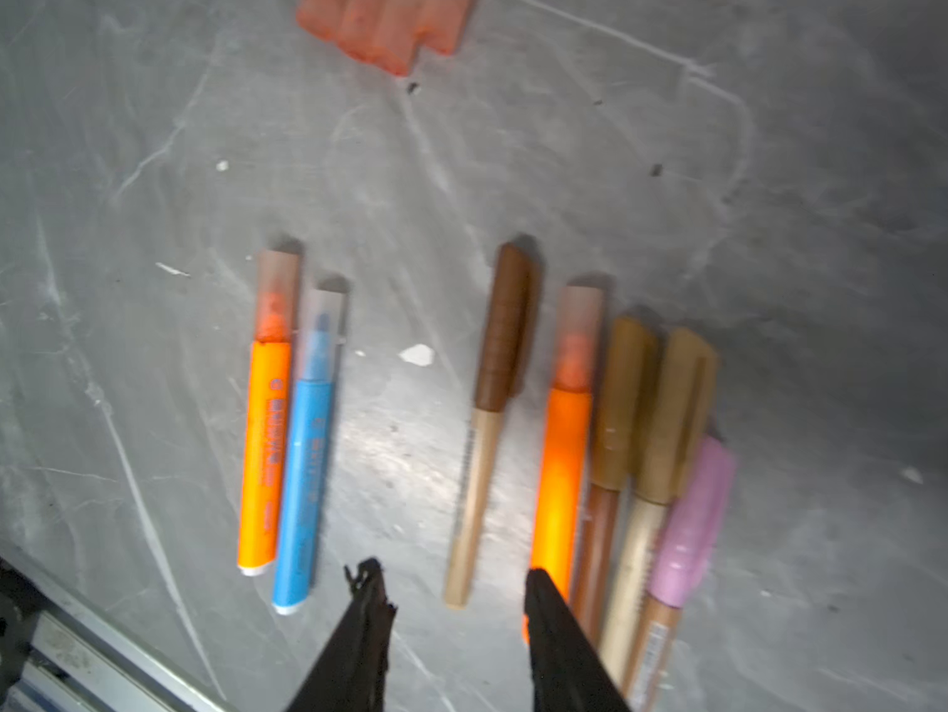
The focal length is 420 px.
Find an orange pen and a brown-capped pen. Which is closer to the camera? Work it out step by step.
Orange pen: pixel (264, 455), depth ~ 18.0 cm
Brown-capped pen: pixel (488, 409), depth ~ 16.0 cm
Depths: 16.0 < 18.0
Closer: brown-capped pen
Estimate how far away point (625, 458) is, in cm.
15.1
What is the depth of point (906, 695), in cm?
14.7
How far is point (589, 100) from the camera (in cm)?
15.4
